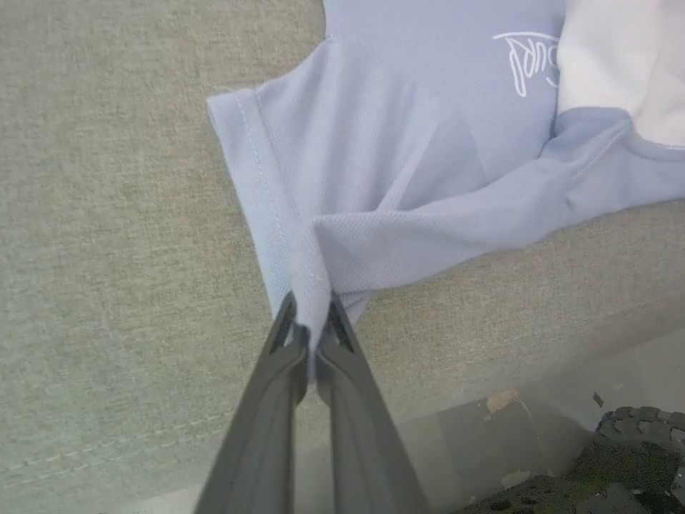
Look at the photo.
Query: Which one is closer up, pixel [537, 246] or pixel [48, 212]?
Result: pixel [48, 212]
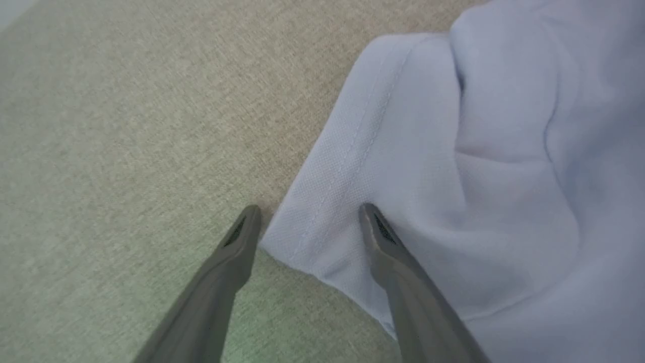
Query: Which one is closer up, pixel [147, 39] or the stitched hem seen at [348, 152]?
Result: the stitched hem seen at [348, 152]
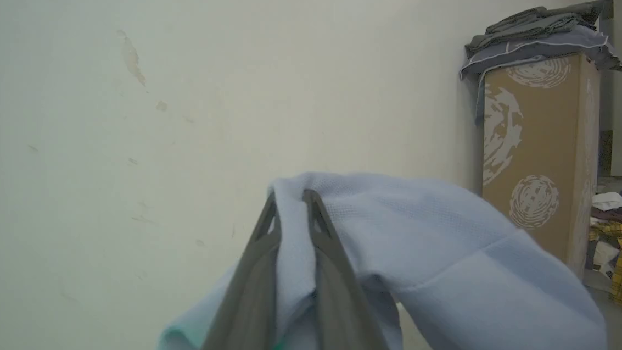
Query: Which one is closer up, pixel [111, 184] or pixel [276, 135]?
Result: pixel [111, 184]
